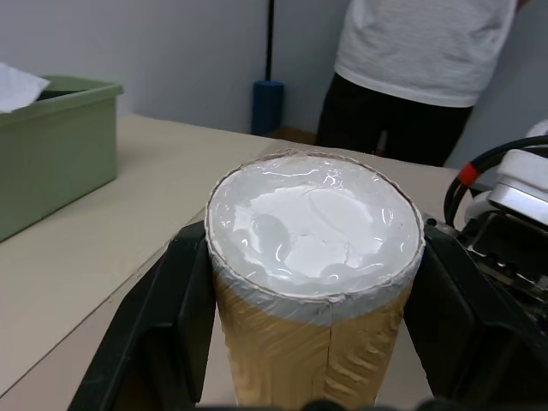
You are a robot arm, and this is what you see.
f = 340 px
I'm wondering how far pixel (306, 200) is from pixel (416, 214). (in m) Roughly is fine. ~0.03 meters
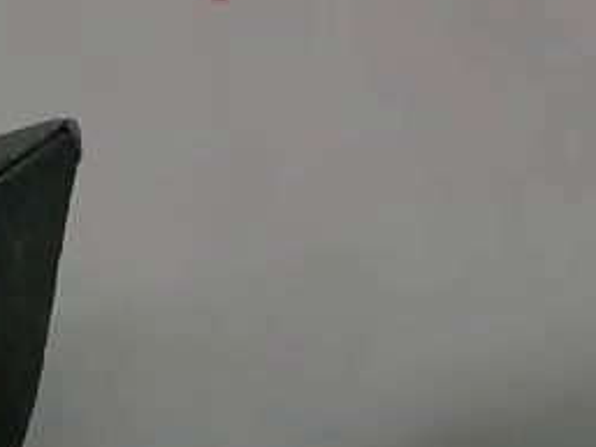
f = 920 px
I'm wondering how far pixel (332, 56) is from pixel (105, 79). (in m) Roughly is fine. ~0.05 meters
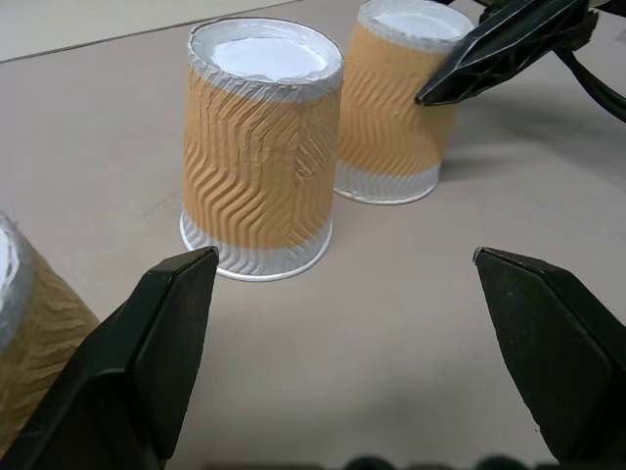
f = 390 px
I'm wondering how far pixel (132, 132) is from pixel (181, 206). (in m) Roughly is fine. ~0.07 meters
